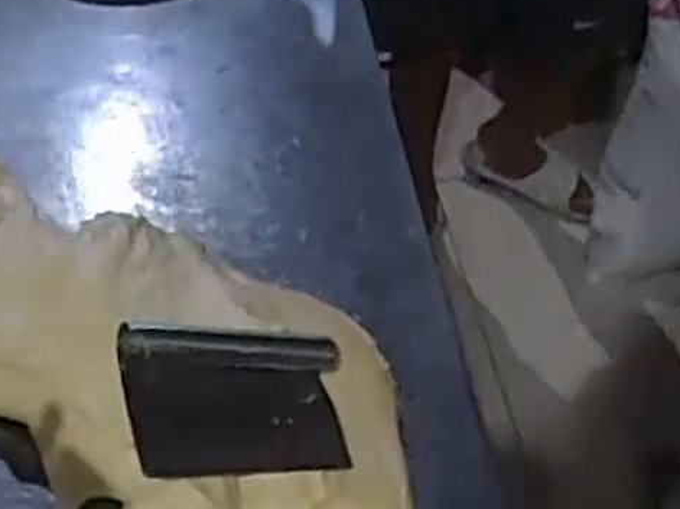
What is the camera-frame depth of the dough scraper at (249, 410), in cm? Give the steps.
Edges: (119, 363), (340, 363)
True span parallel to the image plane ≈ 14.0 cm
Span in pixels = 340 − 119 = 221 px
Focal length ≈ 1120 px
Depth = focal length × true span / span in pixels = 1120 × 14.0 / 221 = 71.0 cm
